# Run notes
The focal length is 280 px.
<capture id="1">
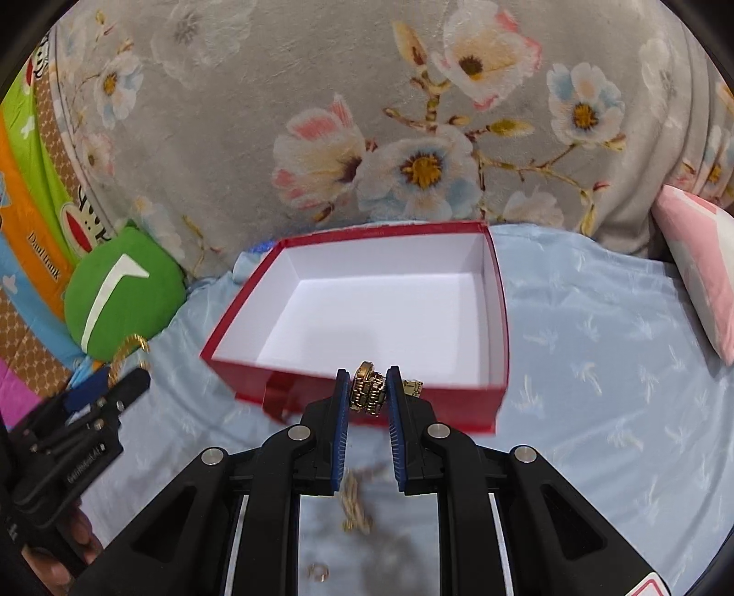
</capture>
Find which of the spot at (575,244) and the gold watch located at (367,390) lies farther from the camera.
The spot at (575,244) is more distant.
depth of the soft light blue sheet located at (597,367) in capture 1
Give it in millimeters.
Estimated at 260 mm.
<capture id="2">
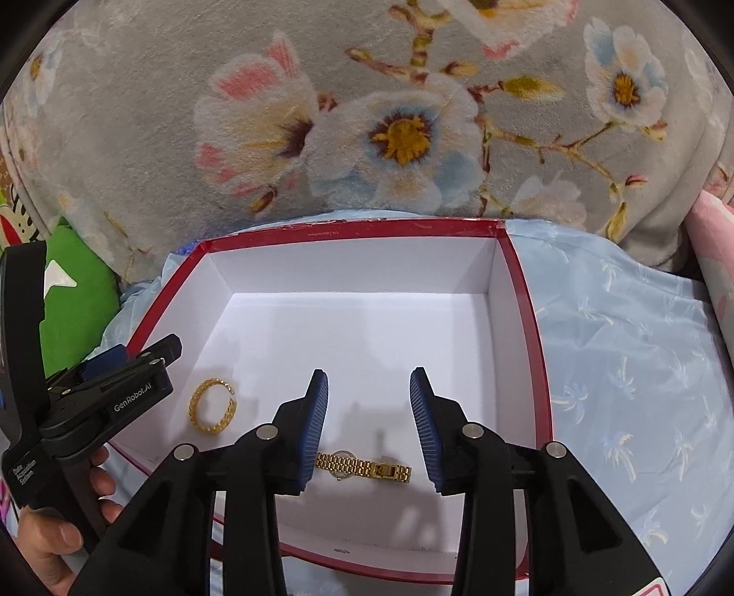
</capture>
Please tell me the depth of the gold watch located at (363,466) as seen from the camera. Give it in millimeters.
It's roughly 190 mm from the lens.
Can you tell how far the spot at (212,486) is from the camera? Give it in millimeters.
62 mm, roughly.
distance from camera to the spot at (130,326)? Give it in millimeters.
I'd say 328 mm.
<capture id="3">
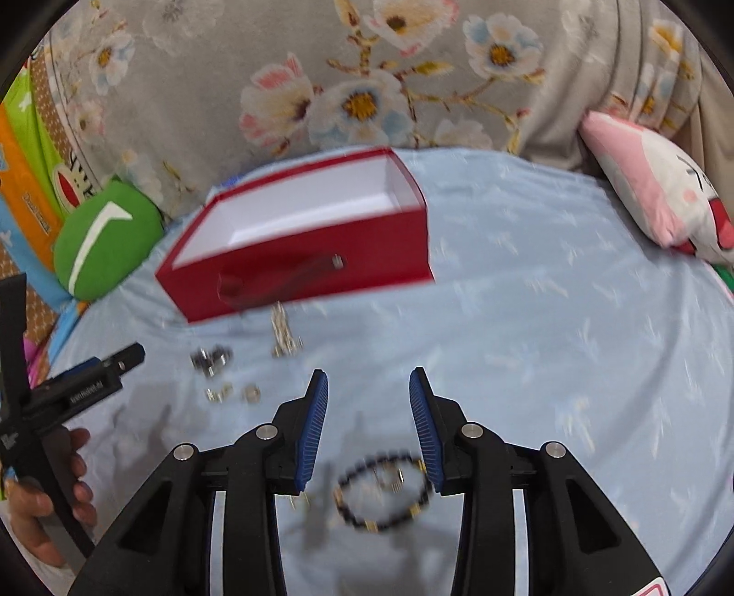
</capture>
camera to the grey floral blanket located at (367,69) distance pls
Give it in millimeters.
390 mm, roughly.
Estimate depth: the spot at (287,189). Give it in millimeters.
It's about 453 mm away.
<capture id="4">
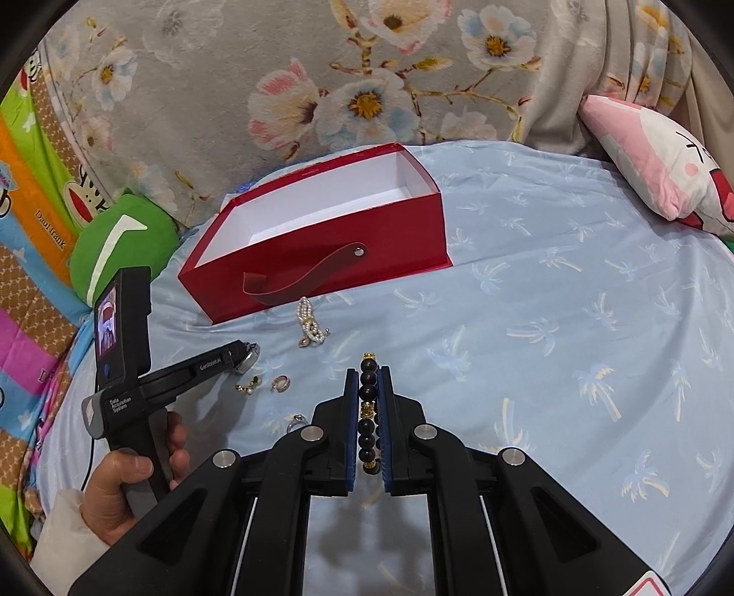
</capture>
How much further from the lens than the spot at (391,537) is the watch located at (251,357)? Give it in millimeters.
The watch located at (251,357) sits 140 mm further back.
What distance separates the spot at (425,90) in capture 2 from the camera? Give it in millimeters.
Around 222 mm.
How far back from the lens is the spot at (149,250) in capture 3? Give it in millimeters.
The spot at (149,250) in capture 3 sits about 560 mm away.
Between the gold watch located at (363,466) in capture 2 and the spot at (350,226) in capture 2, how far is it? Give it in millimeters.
Approximately 200 mm.
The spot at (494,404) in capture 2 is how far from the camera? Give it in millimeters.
About 204 mm from the camera.
